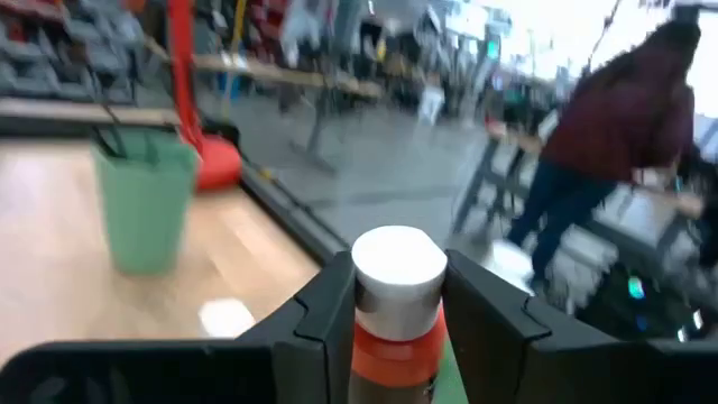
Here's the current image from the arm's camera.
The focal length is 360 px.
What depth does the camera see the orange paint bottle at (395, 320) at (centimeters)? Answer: 9.6 centimeters.
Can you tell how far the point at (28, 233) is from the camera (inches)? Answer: 14.5 inches.
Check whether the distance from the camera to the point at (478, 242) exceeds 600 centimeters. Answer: No.
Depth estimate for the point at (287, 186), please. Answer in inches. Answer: 103.1 inches.
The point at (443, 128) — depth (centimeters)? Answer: 530.1 centimeters.
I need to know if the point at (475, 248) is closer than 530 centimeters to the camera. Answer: Yes.
